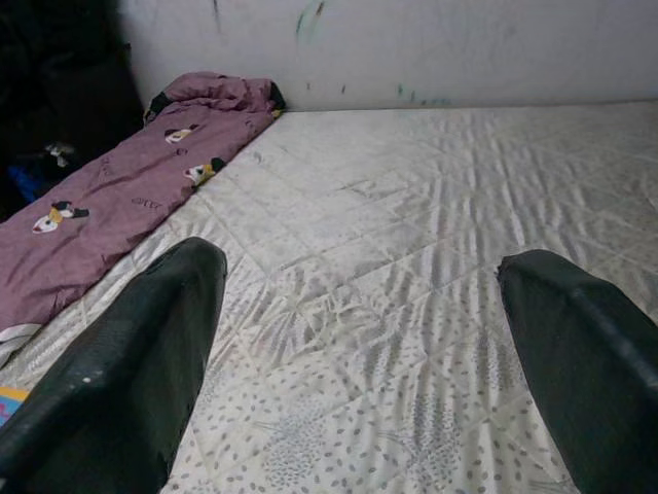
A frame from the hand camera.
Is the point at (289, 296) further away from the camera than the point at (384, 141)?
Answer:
No
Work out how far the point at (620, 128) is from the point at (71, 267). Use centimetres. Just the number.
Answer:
122.1
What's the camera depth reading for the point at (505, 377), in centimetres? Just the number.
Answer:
49.1
